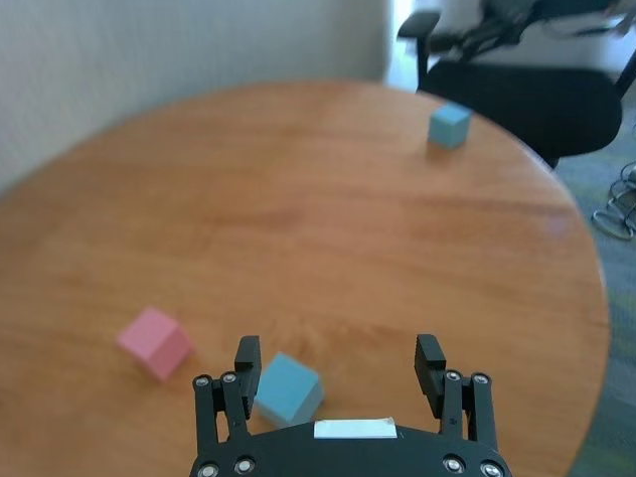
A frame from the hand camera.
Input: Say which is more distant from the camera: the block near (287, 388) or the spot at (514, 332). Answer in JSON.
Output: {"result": "spot at (514, 332)"}
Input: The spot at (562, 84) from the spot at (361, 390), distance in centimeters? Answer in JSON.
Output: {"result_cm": 126.9}
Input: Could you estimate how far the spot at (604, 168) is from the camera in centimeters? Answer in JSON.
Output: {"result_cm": 153.6}
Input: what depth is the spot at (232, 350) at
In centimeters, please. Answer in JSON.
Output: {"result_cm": 27.6}
